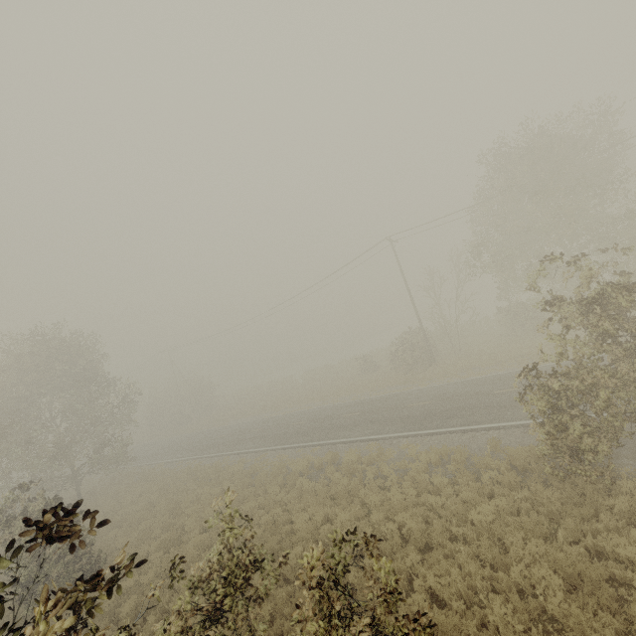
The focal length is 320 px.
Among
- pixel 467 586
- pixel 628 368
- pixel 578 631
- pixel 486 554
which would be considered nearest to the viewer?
pixel 578 631

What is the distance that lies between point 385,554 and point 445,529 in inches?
78.8

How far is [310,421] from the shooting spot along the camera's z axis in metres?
24.0

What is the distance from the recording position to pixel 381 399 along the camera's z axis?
2309cm

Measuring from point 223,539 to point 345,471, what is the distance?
9.59 meters

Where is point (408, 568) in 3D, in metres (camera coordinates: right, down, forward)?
(2.34, 6.47, 8.20)

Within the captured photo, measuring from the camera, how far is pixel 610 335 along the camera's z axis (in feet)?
28.5

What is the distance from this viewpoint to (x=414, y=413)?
17922mm

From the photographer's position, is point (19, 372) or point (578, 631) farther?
point (19, 372)

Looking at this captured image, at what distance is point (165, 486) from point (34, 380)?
12240 millimetres

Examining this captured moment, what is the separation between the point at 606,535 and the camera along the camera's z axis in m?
7.27

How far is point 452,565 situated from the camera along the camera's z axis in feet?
25.0

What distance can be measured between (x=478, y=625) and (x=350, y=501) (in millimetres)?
6223

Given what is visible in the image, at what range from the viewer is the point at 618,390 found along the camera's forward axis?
27.5 ft

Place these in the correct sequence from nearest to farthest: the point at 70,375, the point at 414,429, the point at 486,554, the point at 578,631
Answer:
the point at 578,631 → the point at 486,554 → the point at 414,429 → the point at 70,375

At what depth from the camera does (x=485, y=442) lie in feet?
42.1

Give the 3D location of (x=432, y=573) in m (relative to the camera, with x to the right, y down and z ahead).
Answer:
(2.79, 6.23, 7.74)

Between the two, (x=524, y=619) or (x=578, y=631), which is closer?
(x=578, y=631)

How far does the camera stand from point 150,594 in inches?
168

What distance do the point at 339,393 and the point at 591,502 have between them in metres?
22.4

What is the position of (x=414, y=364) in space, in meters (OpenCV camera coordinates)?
(8.48, 4.04, 27.83)

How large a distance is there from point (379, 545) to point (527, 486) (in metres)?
4.73

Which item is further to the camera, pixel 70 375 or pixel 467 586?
pixel 70 375
